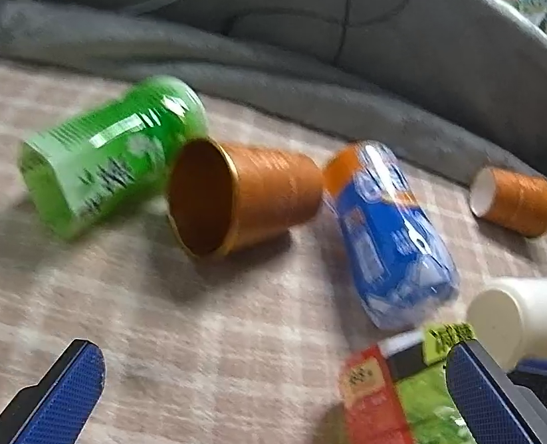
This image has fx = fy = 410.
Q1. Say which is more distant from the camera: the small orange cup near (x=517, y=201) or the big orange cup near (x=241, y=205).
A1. small orange cup

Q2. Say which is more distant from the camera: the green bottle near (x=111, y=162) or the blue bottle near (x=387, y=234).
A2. blue bottle

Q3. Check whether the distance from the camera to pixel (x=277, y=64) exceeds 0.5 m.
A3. No

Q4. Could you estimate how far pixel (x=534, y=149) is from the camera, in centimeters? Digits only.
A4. 44.2

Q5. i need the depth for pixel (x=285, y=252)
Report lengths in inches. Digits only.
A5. 10.8

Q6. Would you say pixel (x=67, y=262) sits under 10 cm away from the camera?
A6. No

